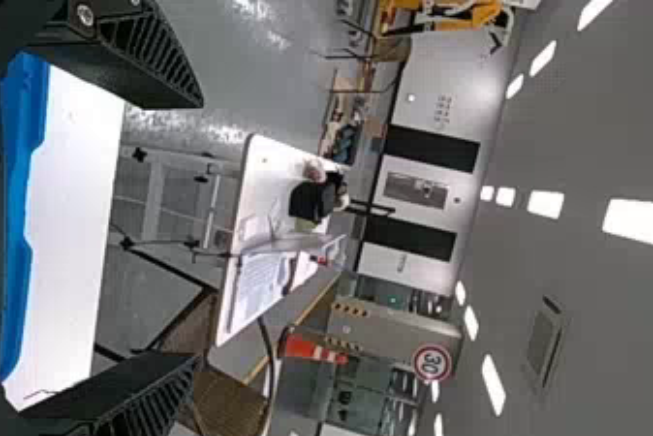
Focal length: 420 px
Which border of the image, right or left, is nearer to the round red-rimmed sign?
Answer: right
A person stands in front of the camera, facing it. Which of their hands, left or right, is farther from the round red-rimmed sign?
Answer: right
